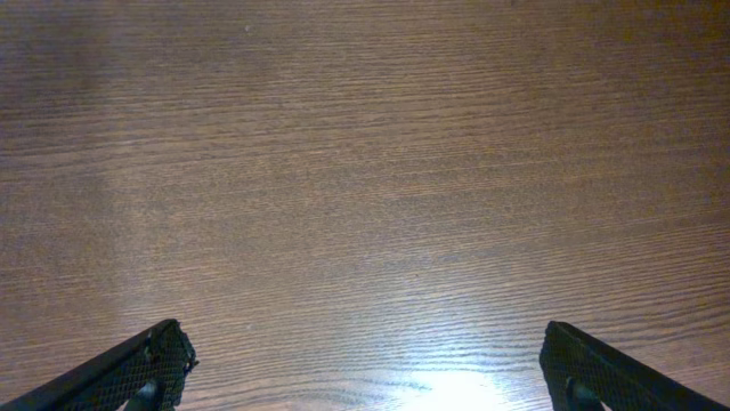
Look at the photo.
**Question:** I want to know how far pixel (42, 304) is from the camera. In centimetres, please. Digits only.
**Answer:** 21.9

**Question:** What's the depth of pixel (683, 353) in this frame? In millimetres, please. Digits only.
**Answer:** 286

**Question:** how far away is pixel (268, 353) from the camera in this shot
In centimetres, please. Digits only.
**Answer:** 23.8

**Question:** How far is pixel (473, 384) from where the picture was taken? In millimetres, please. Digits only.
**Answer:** 260

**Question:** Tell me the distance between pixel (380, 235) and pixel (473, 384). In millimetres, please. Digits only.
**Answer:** 125

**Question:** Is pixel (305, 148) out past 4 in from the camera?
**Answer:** Yep.

